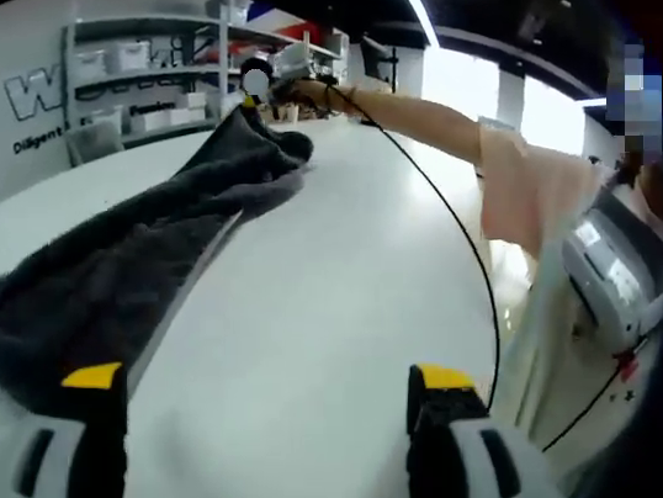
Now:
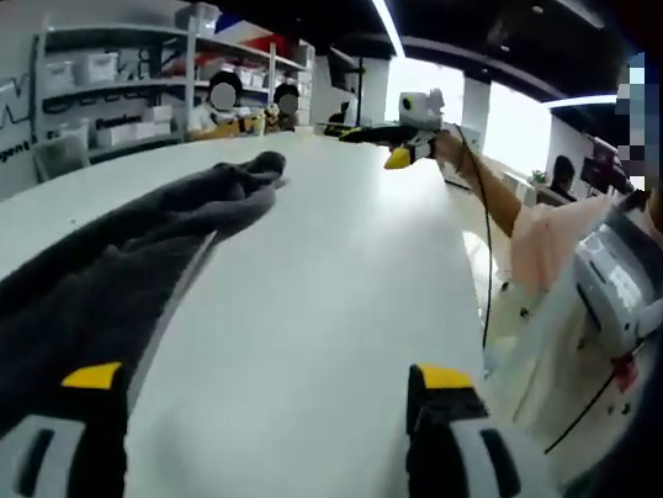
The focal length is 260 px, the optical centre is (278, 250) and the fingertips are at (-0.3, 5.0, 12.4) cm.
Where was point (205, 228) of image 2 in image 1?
[231, 208]
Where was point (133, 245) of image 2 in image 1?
[162, 223]
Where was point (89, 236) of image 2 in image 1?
[120, 213]
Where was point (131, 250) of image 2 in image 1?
[159, 227]
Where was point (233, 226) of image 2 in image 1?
[258, 207]
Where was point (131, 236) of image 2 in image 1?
[160, 215]
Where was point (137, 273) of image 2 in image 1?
[163, 246]
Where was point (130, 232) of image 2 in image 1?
[159, 211]
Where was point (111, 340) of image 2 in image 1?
[132, 309]
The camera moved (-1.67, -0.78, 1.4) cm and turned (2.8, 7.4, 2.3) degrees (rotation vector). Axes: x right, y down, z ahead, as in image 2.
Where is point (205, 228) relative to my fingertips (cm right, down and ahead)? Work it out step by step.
In image 1: (231, 208)
Lens distortion: too large to triangulate
Depth by eye ≈ 31.4 cm
Right of the camera ≈ -9.0 cm
Down from the camera ≈ -2.8 cm
From the fingertips = (right, down, depth) − fingertips = (-9.0, -2.8, 31.4) − (-0.3, 5.0, 12.4) = (-8.7, -7.8, 19.0) cm
If I closed now, would that point be between the fingertips? no
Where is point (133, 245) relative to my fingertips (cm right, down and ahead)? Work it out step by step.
In image 1: (162, 223)
Lens distortion: too large to triangulate
Depth by eye ≈ 28.1 cm
Right of the camera ≈ -17.5 cm
Down from the camera ≈ -0.6 cm
From the fingertips = (right, down, depth) − fingertips = (-17.5, -0.6, 28.1) − (-0.3, 5.0, 12.4) = (-17.2, -5.6, 15.7) cm
If I closed now, would that point be between the fingertips? no
